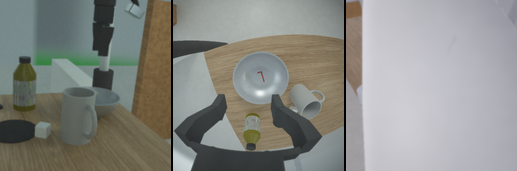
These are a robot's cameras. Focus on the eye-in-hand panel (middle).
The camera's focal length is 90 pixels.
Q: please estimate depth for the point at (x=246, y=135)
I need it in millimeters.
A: 247
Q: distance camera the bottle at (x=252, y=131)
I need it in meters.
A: 0.255
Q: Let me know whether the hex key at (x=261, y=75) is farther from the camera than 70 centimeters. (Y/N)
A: N
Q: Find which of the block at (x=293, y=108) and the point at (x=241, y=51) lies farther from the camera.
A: block at (x=293, y=108)
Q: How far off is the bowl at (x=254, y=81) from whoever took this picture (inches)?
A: 11.0
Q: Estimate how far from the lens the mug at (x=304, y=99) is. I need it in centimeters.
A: 21.6
